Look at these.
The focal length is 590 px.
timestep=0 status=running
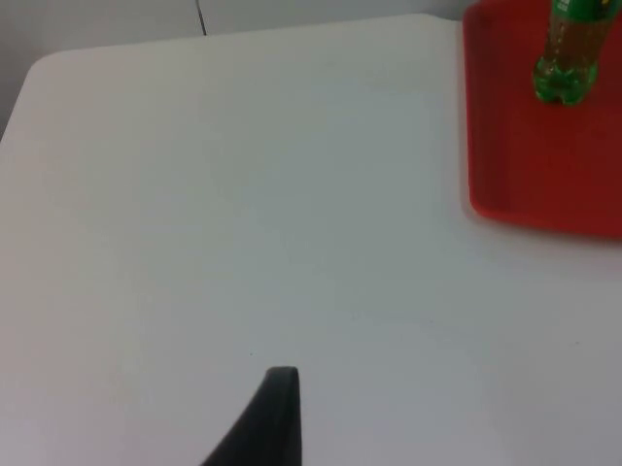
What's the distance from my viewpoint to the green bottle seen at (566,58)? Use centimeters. 56.9 centimetres
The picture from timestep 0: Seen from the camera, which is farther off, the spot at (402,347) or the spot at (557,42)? the spot at (557,42)
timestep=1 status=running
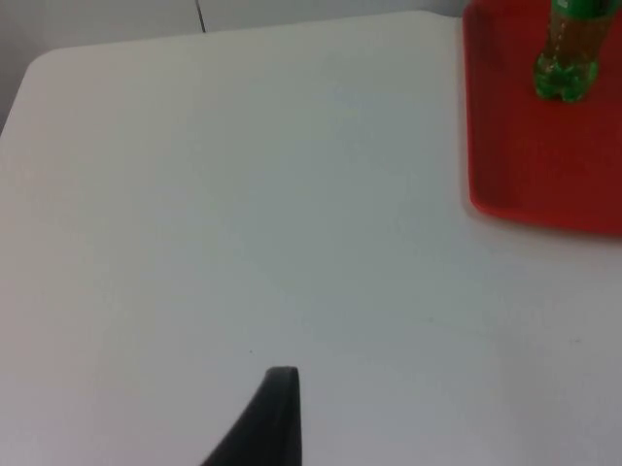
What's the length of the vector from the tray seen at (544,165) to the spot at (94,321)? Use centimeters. 41.5 centimetres
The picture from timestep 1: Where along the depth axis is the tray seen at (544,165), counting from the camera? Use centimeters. 55.0 centimetres
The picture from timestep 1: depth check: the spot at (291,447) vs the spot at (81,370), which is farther the spot at (81,370)
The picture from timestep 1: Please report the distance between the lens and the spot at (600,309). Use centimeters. 45.3 centimetres
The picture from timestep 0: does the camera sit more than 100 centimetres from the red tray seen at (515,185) no
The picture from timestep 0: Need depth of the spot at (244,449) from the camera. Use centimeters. 8.4 centimetres
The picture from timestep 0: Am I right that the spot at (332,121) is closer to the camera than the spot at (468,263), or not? no
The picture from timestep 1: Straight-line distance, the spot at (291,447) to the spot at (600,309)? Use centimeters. 42.3 centimetres
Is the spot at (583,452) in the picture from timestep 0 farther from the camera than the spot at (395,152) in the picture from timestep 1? no
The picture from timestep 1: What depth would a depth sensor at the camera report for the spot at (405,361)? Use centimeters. 43.6 centimetres
